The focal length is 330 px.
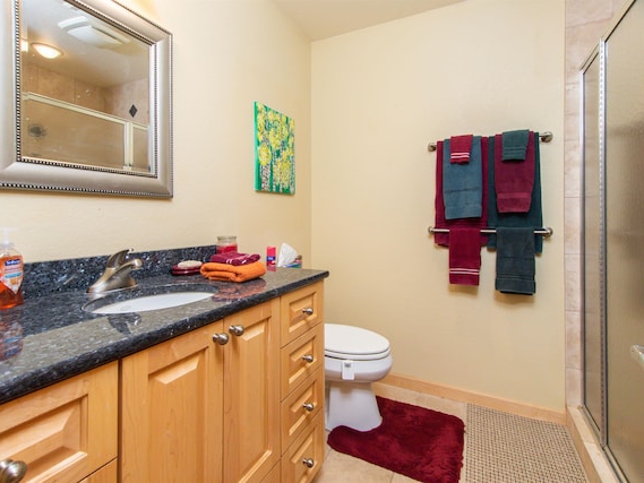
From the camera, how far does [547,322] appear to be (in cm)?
180

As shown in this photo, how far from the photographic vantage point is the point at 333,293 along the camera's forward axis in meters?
2.35

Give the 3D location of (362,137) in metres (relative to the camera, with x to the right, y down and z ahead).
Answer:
(0.27, -0.71, 2.22)

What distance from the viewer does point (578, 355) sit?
1.74 meters

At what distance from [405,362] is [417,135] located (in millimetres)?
1458

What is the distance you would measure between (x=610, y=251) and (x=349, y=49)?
6.23ft

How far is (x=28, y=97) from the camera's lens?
87 cm

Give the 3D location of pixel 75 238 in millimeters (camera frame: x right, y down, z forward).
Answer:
(-769, -11, 990)

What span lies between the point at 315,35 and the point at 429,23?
761mm

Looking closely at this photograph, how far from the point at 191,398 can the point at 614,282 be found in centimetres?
161

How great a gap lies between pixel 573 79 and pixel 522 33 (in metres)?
0.38

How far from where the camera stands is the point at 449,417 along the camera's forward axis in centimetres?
181

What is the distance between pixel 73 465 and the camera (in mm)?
496

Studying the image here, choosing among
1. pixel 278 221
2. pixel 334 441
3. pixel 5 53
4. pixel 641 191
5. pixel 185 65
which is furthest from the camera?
pixel 278 221

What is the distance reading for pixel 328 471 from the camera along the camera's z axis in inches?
56.2

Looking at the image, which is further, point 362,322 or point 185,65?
point 362,322

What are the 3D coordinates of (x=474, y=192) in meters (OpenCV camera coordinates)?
(0.85, -0.27, 1.84)

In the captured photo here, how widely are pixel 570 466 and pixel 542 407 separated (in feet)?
1.26

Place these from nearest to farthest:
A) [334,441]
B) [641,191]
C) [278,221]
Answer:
[641,191]
[334,441]
[278,221]

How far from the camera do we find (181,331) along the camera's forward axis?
679 millimetres

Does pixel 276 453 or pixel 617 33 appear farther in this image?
pixel 617 33

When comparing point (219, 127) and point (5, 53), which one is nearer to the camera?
point (5, 53)

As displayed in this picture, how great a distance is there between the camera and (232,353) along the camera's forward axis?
83 centimetres
